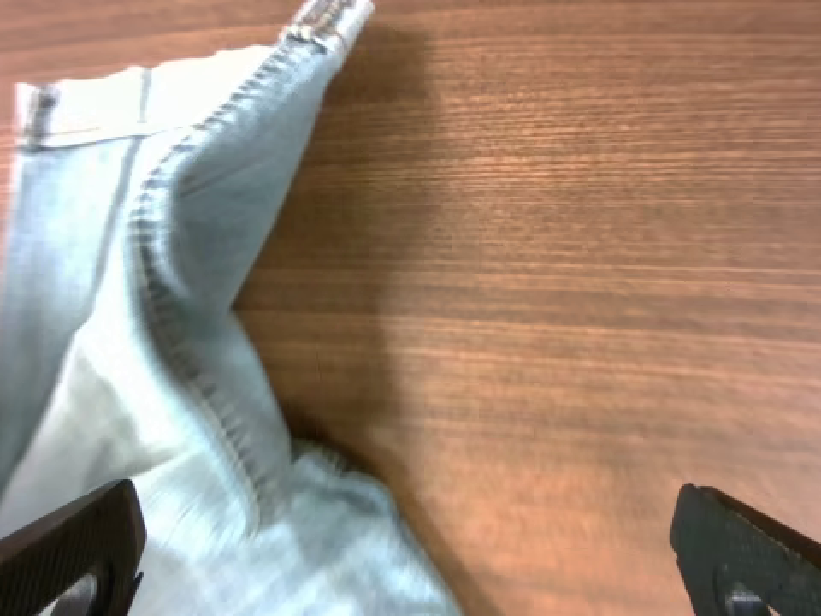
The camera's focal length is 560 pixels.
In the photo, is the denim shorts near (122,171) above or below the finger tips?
above

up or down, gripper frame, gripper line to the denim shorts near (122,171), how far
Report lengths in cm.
up 2.1 centimeters

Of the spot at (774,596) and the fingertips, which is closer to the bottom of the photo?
the spot at (774,596)

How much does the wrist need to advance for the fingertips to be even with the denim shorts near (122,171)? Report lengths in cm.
19.0 centimeters

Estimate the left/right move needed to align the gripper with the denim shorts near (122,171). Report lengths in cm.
left 14.1 centimeters

